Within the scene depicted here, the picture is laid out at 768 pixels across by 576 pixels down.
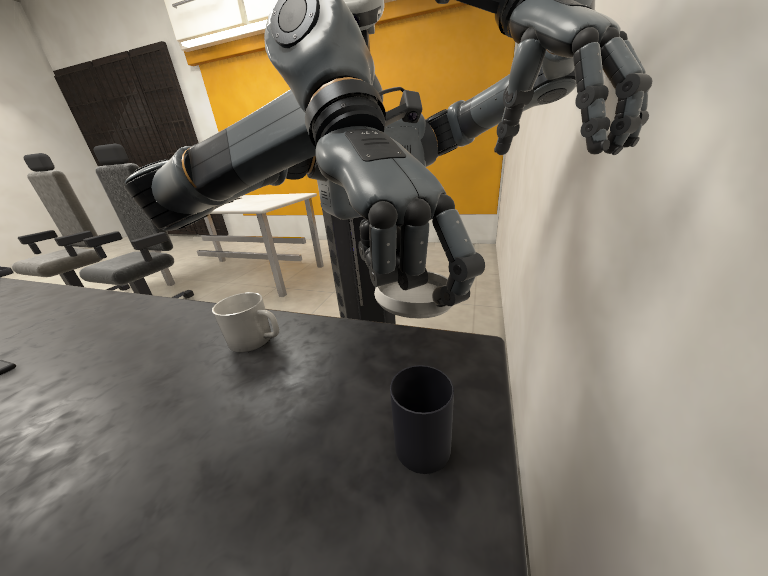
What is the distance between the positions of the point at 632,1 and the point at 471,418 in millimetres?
724

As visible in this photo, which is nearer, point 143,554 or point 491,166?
point 143,554

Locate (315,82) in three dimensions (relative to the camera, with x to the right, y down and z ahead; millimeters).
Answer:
(-51, -154, 209)

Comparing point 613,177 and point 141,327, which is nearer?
point 613,177

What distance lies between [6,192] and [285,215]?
3770 mm

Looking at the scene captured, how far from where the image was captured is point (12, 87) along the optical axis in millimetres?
3811

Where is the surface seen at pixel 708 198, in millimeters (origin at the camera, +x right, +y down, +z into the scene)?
(324, -89, 278)

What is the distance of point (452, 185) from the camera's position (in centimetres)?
317.7

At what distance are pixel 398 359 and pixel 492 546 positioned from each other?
0.901ft

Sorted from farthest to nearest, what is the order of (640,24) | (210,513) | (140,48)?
(140,48)
(640,24)
(210,513)

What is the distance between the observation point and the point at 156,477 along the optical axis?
341 millimetres

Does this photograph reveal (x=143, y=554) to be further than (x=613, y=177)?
No

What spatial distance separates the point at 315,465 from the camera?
1.114ft

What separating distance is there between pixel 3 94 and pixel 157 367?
6309 mm

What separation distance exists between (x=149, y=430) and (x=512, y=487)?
48.9 cm

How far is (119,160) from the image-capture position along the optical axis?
1.96 metres

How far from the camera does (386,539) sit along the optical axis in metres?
0.27

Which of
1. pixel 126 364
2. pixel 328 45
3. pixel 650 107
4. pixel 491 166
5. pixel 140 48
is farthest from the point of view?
pixel 140 48

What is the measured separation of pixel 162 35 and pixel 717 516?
5484 mm

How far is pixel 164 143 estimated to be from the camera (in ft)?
13.20

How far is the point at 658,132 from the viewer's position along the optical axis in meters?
0.37

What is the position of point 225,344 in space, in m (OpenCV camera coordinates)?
(-0.328, 0.117, 0.578)

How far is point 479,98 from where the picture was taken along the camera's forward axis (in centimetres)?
66.5
